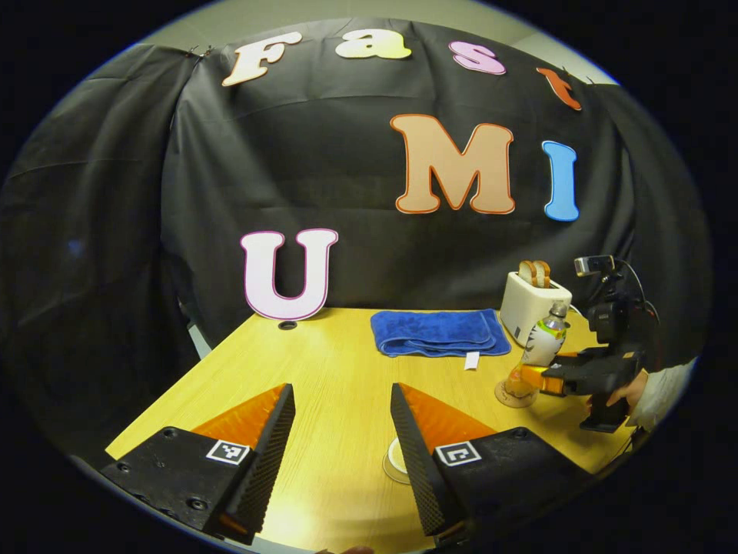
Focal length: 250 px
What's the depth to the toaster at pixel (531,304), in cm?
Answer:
Its depth is about 46.2 centimeters.
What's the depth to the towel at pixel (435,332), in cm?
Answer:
Somewhere near 55.7 centimeters.
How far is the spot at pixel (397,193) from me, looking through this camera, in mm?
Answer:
592 millimeters from the camera.
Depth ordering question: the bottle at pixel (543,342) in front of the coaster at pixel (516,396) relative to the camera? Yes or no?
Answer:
yes
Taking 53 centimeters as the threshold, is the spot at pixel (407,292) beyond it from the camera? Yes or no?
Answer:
yes
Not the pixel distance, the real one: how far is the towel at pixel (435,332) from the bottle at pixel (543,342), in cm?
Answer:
Roughly 29.7 centimeters in a straight line.
